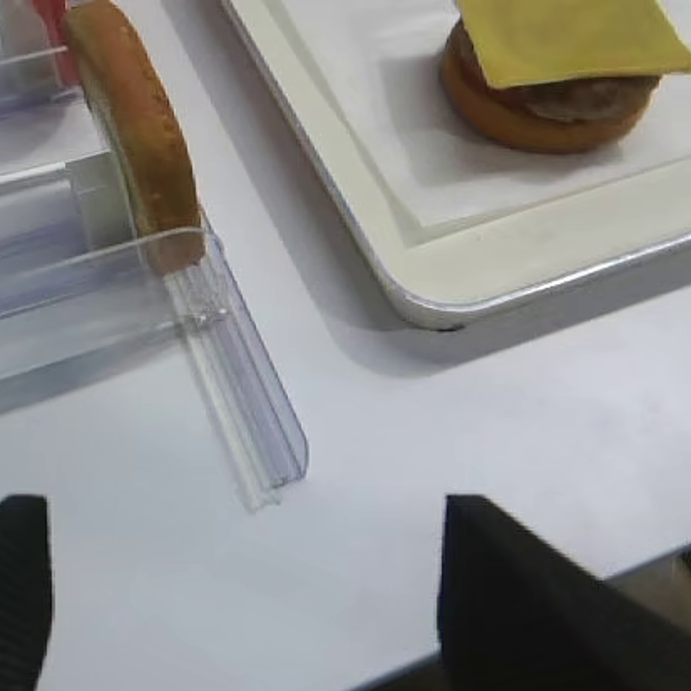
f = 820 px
- Depth to the cheese @ (527, 40), please.
1. 1673 mm
2. 985 mm
3. 342 mm
4. 580 mm
- 3.
- Move the end effector until it points at the cheese @ (527, 40) — how far in each direction, sideways and vertical?
1. left by 119 mm, then up by 69 mm
2. right by 119 mm, then up by 69 mm
3. right by 119 mm, then down by 69 mm
4. left by 119 mm, then down by 69 mm
- 2.
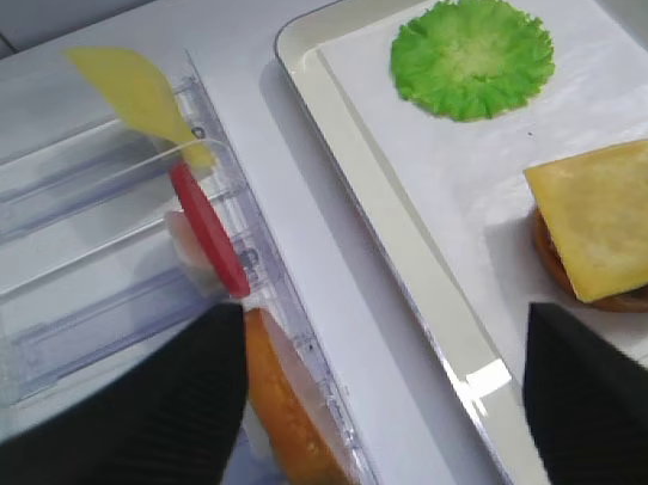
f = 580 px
- Depth to the tray @ (482, 361), please.
1. 314 mm
2. 89 mm
3. 167 mm
4. 593 mm
- 1.
- Move the end effector until it points at the tray @ (482, 361) — how far in each direction, sideways and vertical?
1. left by 53 mm, then down by 121 mm
2. right by 53 mm, then up by 121 mm
3. right by 53 mm, then down by 121 mm
4. left by 53 mm, then up by 121 mm
- 3.
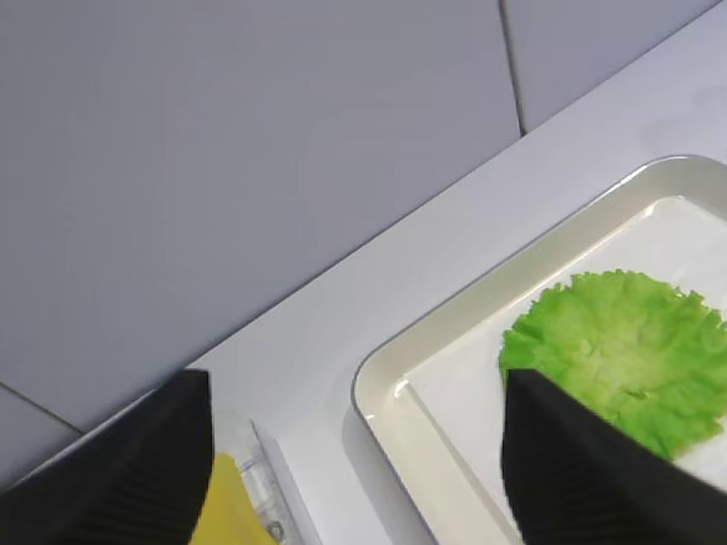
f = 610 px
- Depth to the tray @ (674, 223), please.
1. 76 mm
2. 362 mm
3. 165 mm
4. 34 mm
- 2.
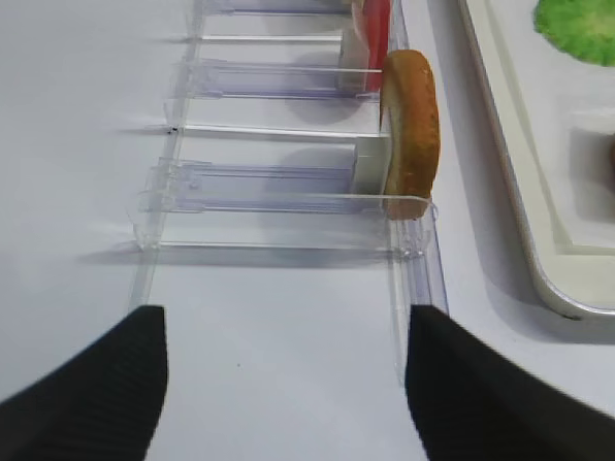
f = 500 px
- Depth to the tray @ (540, 119), please.
1. 736 mm
2. 379 mm
- 2.
